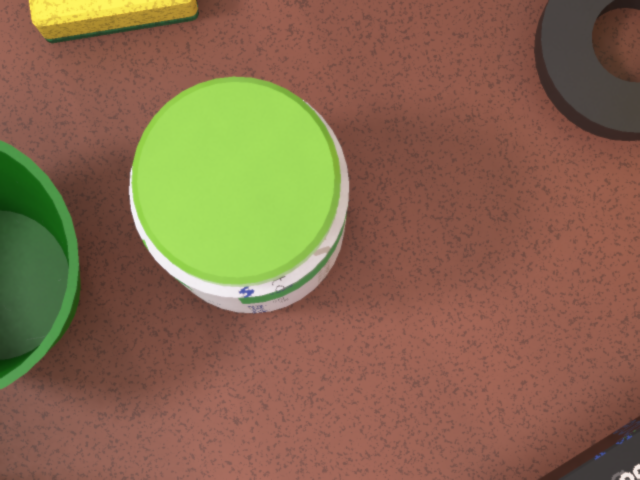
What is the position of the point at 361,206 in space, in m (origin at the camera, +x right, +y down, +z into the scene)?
(0.015, -0.012, 0.582)

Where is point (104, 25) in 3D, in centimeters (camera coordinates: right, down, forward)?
(-7.8, -7.8, 57.4)

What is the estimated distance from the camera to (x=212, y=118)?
0.47m

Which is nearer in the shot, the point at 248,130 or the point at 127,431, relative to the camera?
the point at 248,130

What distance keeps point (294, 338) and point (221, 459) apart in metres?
0.05

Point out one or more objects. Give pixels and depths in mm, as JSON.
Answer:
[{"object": "jar", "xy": [241, 193], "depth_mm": 468}]

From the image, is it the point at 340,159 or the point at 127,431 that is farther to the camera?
the point at 127,431

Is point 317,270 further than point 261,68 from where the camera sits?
No

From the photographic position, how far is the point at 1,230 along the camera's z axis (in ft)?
1.90

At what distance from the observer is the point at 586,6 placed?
1.871 ft

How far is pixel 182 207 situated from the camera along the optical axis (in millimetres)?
468

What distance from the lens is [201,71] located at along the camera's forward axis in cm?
58.7

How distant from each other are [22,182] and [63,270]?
6.2 centimetres

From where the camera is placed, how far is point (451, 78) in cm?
58.7

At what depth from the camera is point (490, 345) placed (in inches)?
22.72

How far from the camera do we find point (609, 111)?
56.6 cm

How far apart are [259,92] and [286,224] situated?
1.59 inches

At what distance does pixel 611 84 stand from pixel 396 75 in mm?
79
